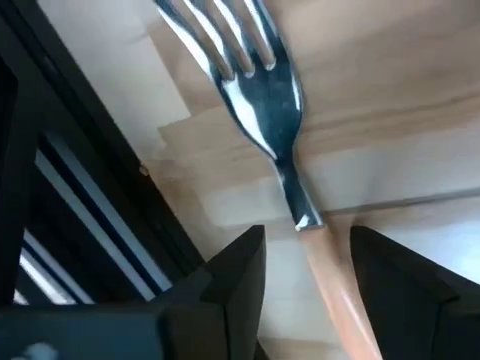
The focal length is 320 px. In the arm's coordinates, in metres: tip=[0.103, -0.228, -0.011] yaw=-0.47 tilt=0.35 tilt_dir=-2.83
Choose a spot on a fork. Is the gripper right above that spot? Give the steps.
Fork: at (260, 91)
Spot straight below the gripper: (310, 230)
Offset right in the image ≈ -0.017 m
Offset up in the image ≈ 0.047 m
Image right, in the arm's axes = (cos(yaw), sin(yaw)) = (cos(-0.47), sin(-0.47)) = (0.892, -0.453)
Image up, in the arm's axes = (-sin(yaw), cos(yaw)) = (0.453, 0.892)
Move = offset right × image right + offset up × image up = -0.017 × (0.892, -0.453) + 0.047 × (0.453, 0.892) = (0.006, 0.050) m
Goal = tip + move = (0.103, -0.228) + (0.006, 0.050) = (0.109, -0.178) m
Length of the move = √(0.006² + 0.050²) = 0.050 m
Lined up (within 0.02 m)? 0.050 ≥ 0.02, so no
